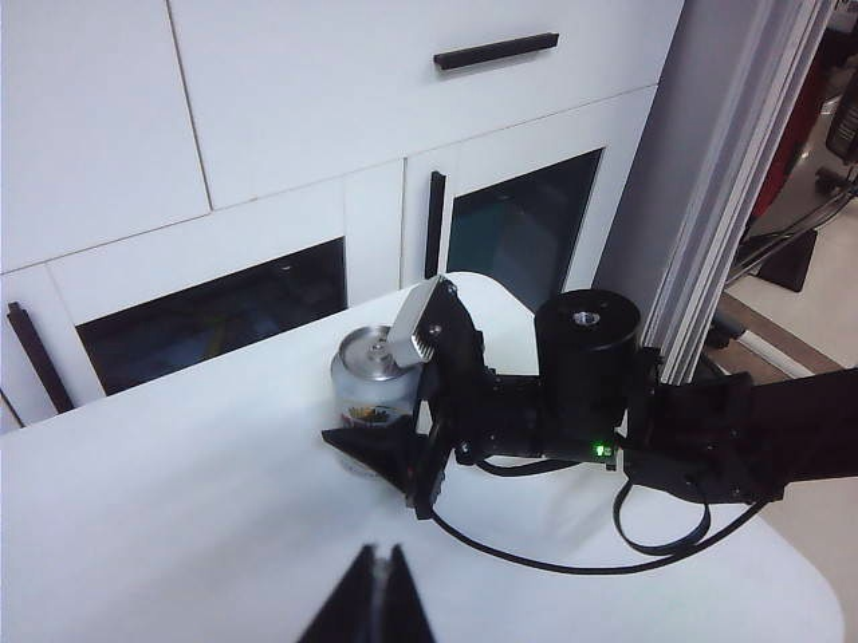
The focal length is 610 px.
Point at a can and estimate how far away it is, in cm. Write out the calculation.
Location: (377, 391)
Edge pixels: (376, 326), (376, 425)
Span in the image = 425 - 326 = 99 px
Real span ≈ 7.0 cm
Distance = focal length × real span / span in the image = 610 × 7.0 / 99 = 43.1 cm
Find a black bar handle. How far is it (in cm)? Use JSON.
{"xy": [457, 59], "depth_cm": 57.6}
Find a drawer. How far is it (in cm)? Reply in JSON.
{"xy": [335, 87], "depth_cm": 53.0}
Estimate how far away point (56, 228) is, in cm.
46.0
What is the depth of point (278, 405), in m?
0.532
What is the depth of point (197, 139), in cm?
48.6
